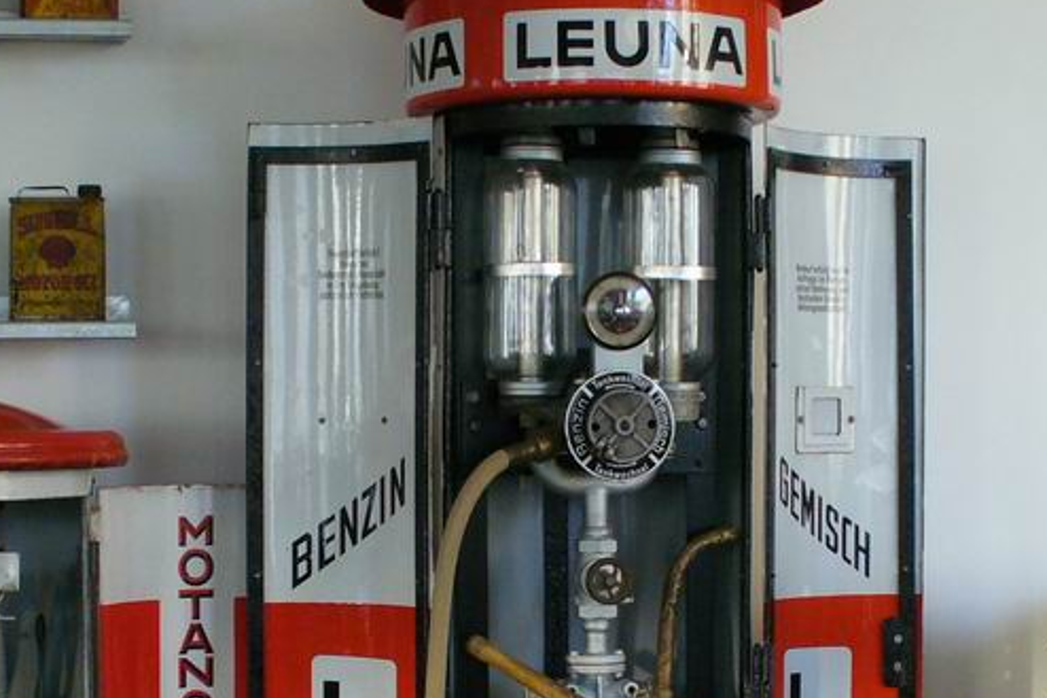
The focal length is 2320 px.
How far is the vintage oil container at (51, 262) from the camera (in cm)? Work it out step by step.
Edge pixels: (57, 188), (57, 322)
Real span ≈ 20.8 cm
Span in pixels = 322 − 188 = 134 px
Depth = focal length × real span ÷ span in pixels = 2320 × 20.8 ÷ 134 = 360.1 cm
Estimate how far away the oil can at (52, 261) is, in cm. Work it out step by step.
Edge pixels: (58, 188), (58, 322)
Real span ≈ 20.7 cm
Span in pixels = 322 − 188 = 134 px
Depth = focal length × real span ÷ span in pixels = 2320 × 20.7 ÷ 134 = 358.4 cm
